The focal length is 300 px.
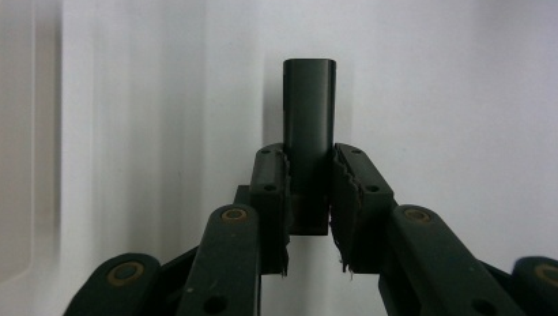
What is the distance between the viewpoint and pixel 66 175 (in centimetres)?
13.2

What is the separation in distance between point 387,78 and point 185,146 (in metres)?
0.092

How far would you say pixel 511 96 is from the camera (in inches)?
4.92

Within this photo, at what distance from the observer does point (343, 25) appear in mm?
127

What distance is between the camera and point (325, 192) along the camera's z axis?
9.1cm

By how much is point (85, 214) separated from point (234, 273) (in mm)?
112

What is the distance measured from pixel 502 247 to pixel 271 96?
0.120m

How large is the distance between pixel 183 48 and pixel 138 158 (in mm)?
52

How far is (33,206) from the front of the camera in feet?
0.435

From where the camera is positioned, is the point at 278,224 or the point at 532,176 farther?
the point at 532,176

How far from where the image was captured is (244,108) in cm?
12.9

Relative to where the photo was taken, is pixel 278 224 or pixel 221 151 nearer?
pixel 278 224

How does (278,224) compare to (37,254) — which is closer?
(278,224)

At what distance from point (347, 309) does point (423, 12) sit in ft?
0.436

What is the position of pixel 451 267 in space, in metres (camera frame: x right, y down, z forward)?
(0.031, 0.020, 0.053)

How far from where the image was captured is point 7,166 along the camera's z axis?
0.133 m

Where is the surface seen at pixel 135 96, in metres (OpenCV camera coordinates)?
(-0.063, -0.027, 0.131)

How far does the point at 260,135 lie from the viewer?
0.129 metres

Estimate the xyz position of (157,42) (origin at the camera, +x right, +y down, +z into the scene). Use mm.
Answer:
(-54, -51, 130)

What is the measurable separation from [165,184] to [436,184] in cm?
11.8

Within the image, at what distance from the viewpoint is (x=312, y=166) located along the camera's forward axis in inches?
3.55
